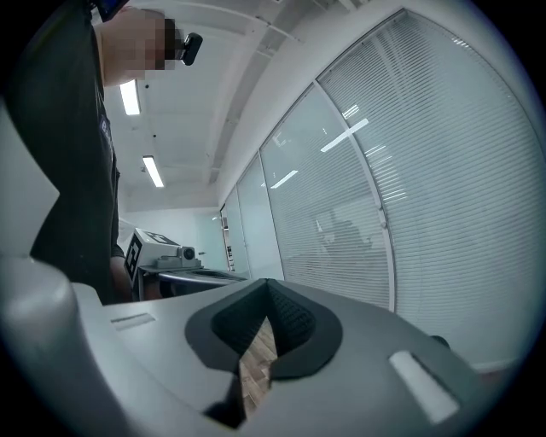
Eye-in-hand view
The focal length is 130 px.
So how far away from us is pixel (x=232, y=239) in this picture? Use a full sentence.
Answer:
As far as I can tell, pixel (x=232, y=239) is 300.4 cm from the camera.
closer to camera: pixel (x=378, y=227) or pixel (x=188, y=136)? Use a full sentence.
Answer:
For pixel (x=378, y=227) versus pixel (x=188, y=136), closer to the camera is pixel (x=378, y=227).
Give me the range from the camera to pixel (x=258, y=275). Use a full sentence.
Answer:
Pixel (x=258, y=275) sits 203.1 cm from the camera.
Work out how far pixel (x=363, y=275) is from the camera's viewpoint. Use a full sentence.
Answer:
The camera is separated from pixel (x=363, y=275) by 72.6 cm.
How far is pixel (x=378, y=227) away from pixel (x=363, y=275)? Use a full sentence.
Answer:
The distance separating pixel (x=378, y=227) and pixel (x=363, y=275) is roughly 34.6 cm.
